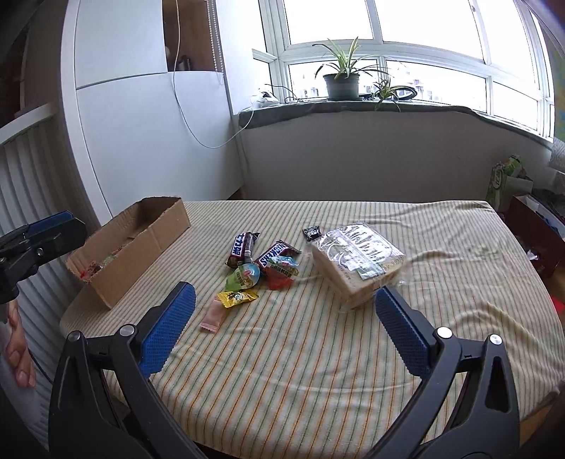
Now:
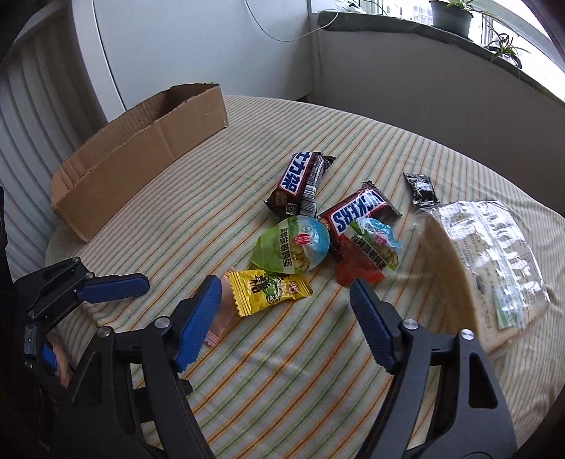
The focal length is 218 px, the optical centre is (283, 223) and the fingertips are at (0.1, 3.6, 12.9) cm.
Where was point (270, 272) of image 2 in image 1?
[235, 290]
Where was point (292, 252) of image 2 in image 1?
[243, 279]
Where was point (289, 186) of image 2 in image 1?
[236, 252]
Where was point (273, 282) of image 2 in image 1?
[237, 293]
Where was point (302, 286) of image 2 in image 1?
[252, 294]
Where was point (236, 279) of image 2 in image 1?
[220, 295]
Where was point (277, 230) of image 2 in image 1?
[234, 273]
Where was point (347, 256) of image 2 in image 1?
[270, 275]
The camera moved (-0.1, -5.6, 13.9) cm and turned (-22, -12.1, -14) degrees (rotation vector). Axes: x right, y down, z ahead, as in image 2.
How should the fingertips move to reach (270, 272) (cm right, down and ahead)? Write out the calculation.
Match in image 1: (235, 290)
Lens distortion: too large to triangulate
Estimated depth ≈ 12.5 cm
Right of the camera = (x - centre x) × depth / focal length = (270 - 283) × 12.5 / 218 = -0.7 cm
Down from the camera = (y - centre y) × depth / focal length = (272 - 223) × 12.5 / 218 = 2.8 cm
From the fingertips = (right, down, depth) - fingertips = (-0.7, 2.8, 12.5) - (0.1, 3.6, 12.9) = (-0.8, -0.8, -0.4) cm
Between the fingers? yes
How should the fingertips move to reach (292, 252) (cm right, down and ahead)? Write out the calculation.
Match in image 1: (243, 279)
Lens distortion: small
Corrected for the turn = (243, 279) rotated by (22, 12.1, 14) degrees = (288, 189)
Parallax in y = 189 - 252 = -63 px
Pixels from centre = 189 - 223 = -34 px
Depth = (focal length × move down - pixels from centre × move ahead) / parallax = (218 × (-5.6) - (-34) × 13.9) / (-63) = (-1220.8 - (-472.6)) / (-63) = -748.2 / (-63) = 11.9 cm
Right of the camera = (x - centre x) × depth / focal length = (292 - 283) × 11.9 / 218 = 0.5 cm
Down from the camera = (y - centre y) × depth / focal length = (252 - 223) × 11.9 / 218 = 1.6 cm
From the fingertips = (right, down, depth) - fingertips = (0.5, 1.6, 11.9) - (0.1, 3.6, 12.9) = (0.4, -2.0, -1.0) cm
Between the fingers? no
